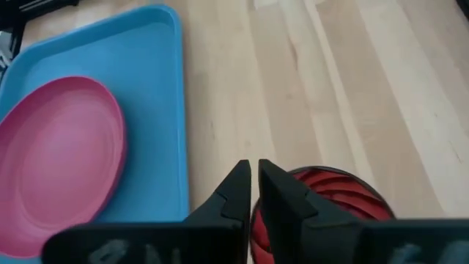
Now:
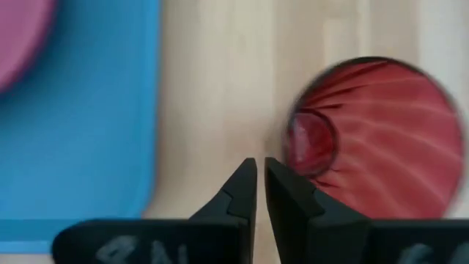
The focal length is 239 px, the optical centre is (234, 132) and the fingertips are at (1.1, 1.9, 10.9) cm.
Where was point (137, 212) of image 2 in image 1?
out of view
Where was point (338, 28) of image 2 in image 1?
[324, 120]
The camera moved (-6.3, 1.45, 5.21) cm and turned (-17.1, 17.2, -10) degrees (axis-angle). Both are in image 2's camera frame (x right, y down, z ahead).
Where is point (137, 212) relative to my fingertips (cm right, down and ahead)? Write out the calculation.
Same point in image 1: out of view, so can't triangulate
Depth by eye ≈ 20.0 cm
Right of the camera = (x − centre x) × depth ÷ focal length = (137 − 234) × 20.0 ÷ 239 = -8.1 cm
Down from the camera = (y − centre y) × depth ÷ focal length = (212 − 132) × 20.0 ÷ 239 = 6.7 cm
From the fingertips = (right, down, depth) − fingertips = (-8.1, 6.7, 20.0) − (1.1, 1.9, 10.9) = (-9.2, 4.8, 9.1) cm
Between the fingers? no
